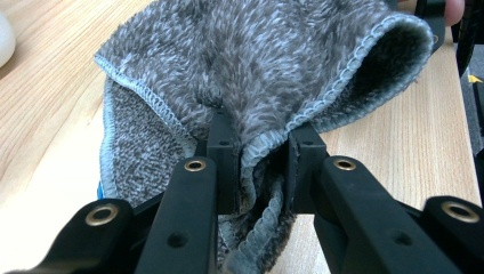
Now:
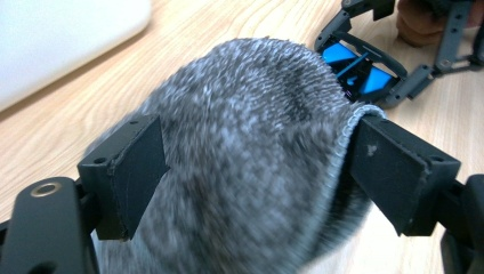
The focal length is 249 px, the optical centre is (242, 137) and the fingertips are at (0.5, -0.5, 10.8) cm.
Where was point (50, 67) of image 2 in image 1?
out of view
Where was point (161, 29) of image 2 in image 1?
[36, 57]
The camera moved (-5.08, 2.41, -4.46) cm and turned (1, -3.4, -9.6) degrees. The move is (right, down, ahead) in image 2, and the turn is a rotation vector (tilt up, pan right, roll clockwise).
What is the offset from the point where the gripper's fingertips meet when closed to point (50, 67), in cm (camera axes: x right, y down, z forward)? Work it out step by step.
Match in image 1: out of view, so can't triangulate
Estimated depth ≈ 18.4 cm
Right of the camera = (x − centre x) × depth ÷ focal length = (50 − 242) × 18.4 ÷ 249 = -14.2 cm
Down from the camera = (y − centre y) × depth ÷ focal length = (67 − 137) × 18.4 ÷ 249 = -5.2 cm
From the fingertips = (right, down, depth) − fingertips = (-14.2, -5.2, 18.4) − (0.5, -0.5, 10.8) = (-14.7, -4.7, 7.6) cm
Is that point where the fingertips would close? no
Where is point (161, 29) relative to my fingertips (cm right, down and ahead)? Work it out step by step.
Match in image 1: (36, 57)
Lens distortion: small
Corrected for the turn = (36, 57) rotated by (-1, 3.4, 9.6) degrees = (76, 35)
Shift in x = 76 − 161 = -85 px
Pixels from centre = 76 − 242 = -166 px
Depth = (focal length × move right − pixels from centre × move ahead) ÷ shift = (249 × (-5.08) − (-166) × (-4.46)) ÷ (-85) = (-1264.92 − 740.36) ÷ (-85) = -2005.28 ÷ (-85) = 23.6 cm
Right of the camera = (x − centre x) × depth ÷ focal length = (161 − 242) × 23.6 ÷ 249 = -7.7 cm
Down from the camera = (y − centre y) × depth ÷ focal length = (29 − 137) × 23.6 ÷ 249 = -10.2 cm
From the fingertips = (right, down, depth) − fingertips = (-7.7, -10.2, 23.6) − (0.5, -0.5, 10.8) = (-8.2, -9.7, 12.8) cm
Is that point where the fingertips would close? no
